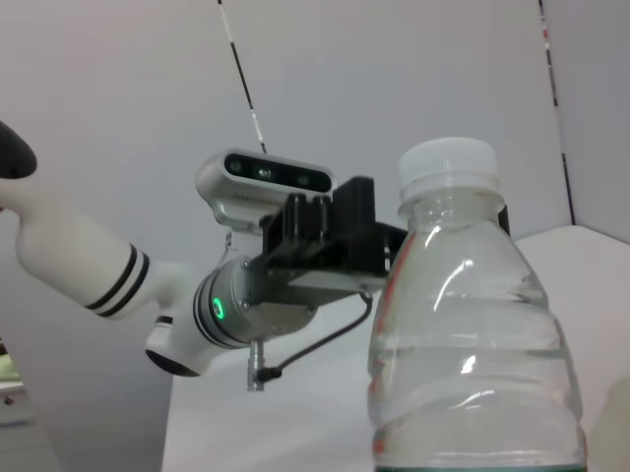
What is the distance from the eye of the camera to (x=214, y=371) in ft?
2.372

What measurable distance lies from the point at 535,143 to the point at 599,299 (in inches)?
10.56

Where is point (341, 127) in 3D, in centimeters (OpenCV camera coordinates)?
(2.6, -14.6, 78.9)

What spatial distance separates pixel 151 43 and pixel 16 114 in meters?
0.184

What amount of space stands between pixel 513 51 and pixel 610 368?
44.4 cm

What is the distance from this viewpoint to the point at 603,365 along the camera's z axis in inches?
21.47

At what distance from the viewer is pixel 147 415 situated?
86.4cm

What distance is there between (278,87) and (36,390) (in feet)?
1.741

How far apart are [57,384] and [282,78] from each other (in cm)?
51.9

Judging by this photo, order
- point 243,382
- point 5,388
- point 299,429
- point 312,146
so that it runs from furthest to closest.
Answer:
point 5,388, point 312,146, point 243,382, point 299,429

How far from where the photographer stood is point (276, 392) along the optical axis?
2.102 ft

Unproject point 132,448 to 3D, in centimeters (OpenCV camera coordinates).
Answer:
(-27.6, 30.9, 87.8)

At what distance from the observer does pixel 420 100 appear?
31.28 inches

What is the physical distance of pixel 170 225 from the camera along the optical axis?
793 millimetres

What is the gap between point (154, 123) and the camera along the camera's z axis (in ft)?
2.472

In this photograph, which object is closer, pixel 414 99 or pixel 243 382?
pixel 243 382

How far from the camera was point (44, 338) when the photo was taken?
2.653 feet

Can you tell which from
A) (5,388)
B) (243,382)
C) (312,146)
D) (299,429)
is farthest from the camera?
(5,388)

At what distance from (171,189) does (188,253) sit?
0.295ft

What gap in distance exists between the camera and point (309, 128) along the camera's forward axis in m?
0.783

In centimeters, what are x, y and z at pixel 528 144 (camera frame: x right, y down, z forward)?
(28.7, -13.0, 83.4)

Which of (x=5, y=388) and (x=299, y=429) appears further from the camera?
(x=5, y=388)

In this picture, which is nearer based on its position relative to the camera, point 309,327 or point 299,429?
point 299,429
